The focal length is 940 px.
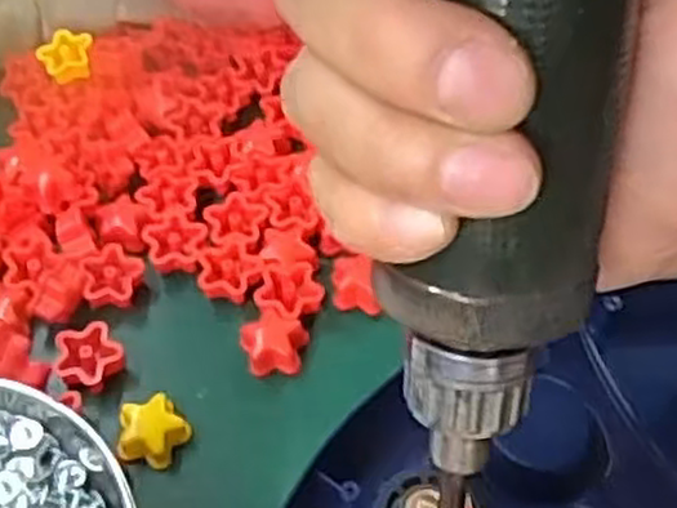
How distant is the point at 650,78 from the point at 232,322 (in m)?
0.232

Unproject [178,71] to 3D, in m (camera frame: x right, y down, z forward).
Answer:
(-0.075, -0.085, 0.436)

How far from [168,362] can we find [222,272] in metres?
0.041

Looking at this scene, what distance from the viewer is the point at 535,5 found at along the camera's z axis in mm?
143

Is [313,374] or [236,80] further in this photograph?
[236,80]

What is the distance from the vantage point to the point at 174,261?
37.6cm

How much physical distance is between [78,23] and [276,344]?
0.202m

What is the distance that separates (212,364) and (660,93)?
0.234 meters

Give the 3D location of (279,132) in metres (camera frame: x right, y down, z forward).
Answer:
(-0.026, -0.054, 0.413)

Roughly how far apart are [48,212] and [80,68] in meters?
0.078

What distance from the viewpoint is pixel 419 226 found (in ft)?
0.511

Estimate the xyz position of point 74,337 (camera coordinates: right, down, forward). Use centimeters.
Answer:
(-10.1, 3.2, 35.3)

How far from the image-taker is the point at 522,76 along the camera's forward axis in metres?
0.140

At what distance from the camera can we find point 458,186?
148 millimetres

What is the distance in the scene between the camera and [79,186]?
394mm

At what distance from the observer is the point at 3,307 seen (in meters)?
0.361

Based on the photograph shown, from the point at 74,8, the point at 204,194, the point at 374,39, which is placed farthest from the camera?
the point at 74,8

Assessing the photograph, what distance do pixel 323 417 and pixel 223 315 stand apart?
5.9 cm

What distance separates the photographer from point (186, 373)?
1.183 feet

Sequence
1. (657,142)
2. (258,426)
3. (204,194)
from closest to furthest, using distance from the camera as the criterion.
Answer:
1. (657,142)
2. (258,426)
3. (204,194)

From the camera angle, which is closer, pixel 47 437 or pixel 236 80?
pixel 47 437

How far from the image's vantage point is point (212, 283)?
368mm

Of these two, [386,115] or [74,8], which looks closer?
[386,115]
